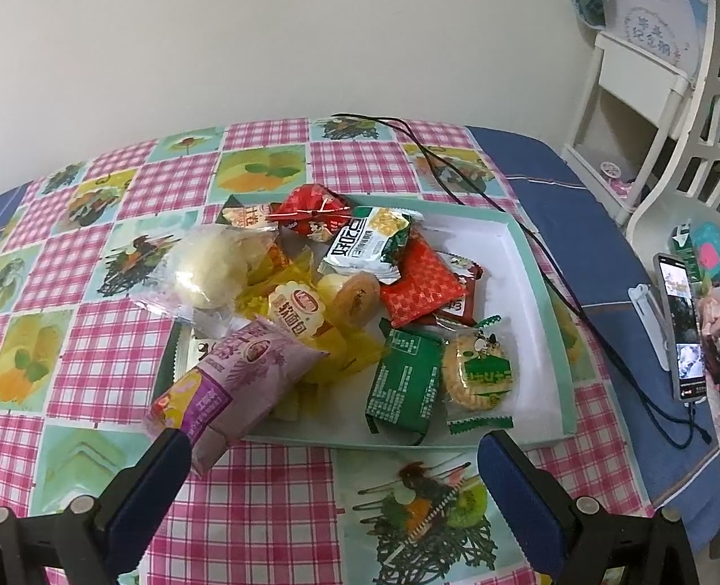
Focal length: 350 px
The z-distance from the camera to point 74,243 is 31.8 centimetres.
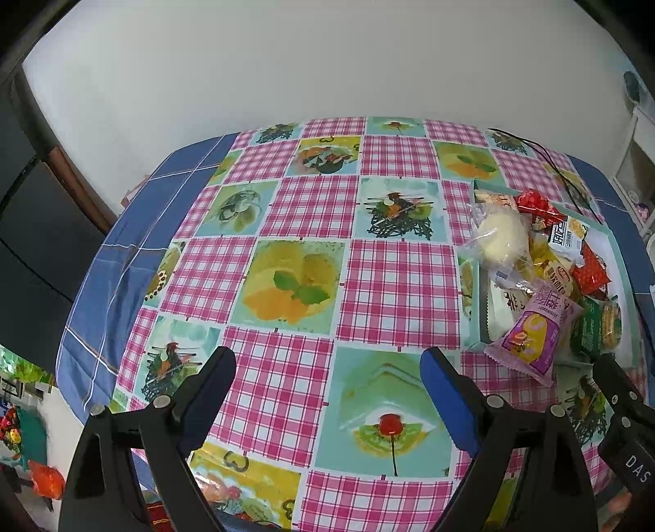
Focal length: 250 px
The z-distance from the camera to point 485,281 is 20.6 centimetres.
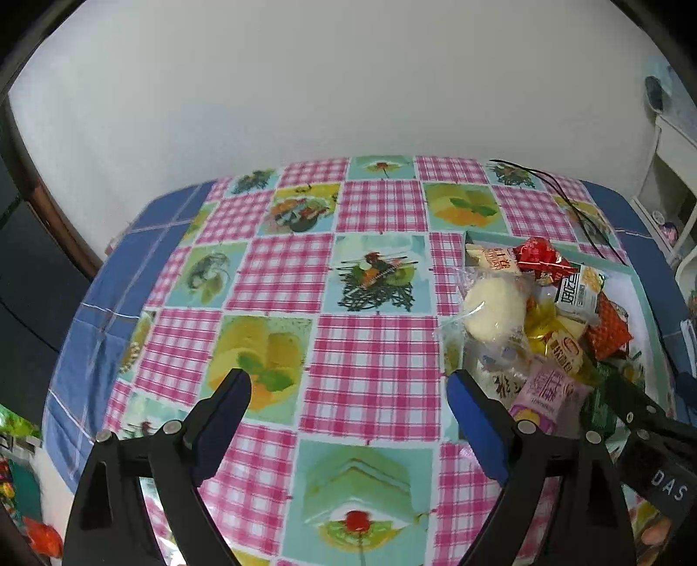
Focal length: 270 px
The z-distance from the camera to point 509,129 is 36.2 centimetres.
